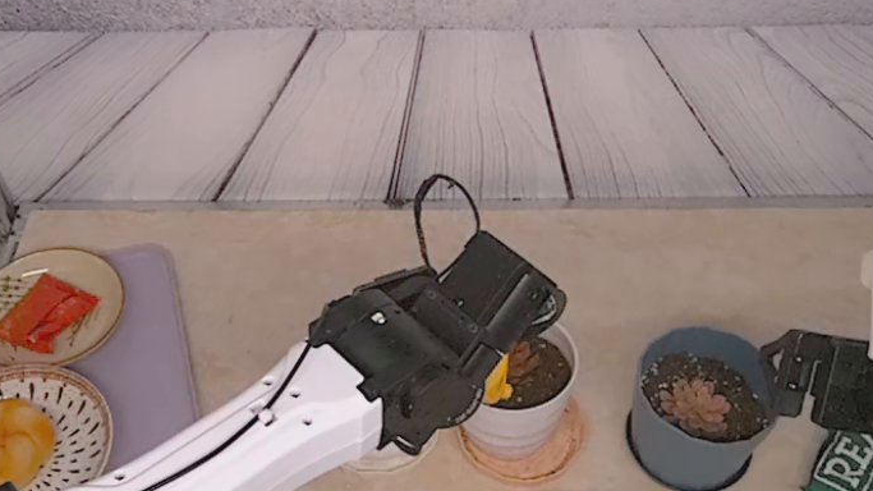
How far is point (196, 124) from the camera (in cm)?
118.6
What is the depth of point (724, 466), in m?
0.945
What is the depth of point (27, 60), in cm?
110.6
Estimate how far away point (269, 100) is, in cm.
114.8
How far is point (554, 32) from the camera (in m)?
1.077
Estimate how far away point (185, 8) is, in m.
1.059
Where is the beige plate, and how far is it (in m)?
(3, 284), 1.127 m
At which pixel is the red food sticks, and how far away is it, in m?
(45, 308), 1.098 m
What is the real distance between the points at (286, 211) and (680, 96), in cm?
50.4
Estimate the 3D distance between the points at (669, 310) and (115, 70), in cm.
70.1
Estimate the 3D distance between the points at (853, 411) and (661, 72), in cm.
53.4
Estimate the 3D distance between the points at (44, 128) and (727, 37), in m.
0.816
